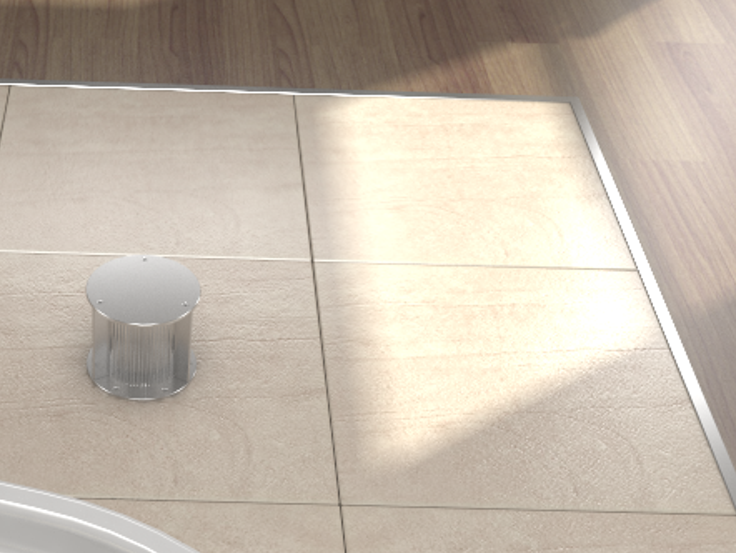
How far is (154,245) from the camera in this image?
7.23 ft

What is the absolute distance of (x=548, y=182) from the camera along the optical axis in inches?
96.9

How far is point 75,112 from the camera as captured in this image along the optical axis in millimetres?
2486

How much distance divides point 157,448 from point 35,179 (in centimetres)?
64

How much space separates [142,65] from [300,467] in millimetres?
1038

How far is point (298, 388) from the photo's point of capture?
198 centimetres

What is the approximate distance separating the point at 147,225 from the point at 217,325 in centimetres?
26

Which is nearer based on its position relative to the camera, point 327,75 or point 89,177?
point 89,177

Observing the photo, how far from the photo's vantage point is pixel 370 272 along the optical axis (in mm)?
2211

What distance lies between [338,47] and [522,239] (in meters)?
0.64

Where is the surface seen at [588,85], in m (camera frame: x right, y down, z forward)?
(0.39, -0.35, 2.74)

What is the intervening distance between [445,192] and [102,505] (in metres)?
0.88

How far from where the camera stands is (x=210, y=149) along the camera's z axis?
2438 mm

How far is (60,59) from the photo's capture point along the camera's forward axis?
2626 millimetres

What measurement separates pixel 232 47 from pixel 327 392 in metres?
0.95

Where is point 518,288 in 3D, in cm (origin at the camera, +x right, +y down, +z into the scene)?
(22, 2, 222)

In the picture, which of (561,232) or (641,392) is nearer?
(641,392)

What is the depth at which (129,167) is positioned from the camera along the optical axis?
2.37 metres

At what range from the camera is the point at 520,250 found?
2.30 m

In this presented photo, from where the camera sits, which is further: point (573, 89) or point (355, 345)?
point (573, 89)

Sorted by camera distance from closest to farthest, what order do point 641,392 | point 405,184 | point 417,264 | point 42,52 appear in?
point 641,392 < point 417,264 < point 405,184 < point 42,52

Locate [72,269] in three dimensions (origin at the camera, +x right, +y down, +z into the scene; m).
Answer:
(-0.43, -0.01, 2.14)

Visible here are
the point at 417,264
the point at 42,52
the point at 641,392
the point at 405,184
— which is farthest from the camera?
the point at 42,52
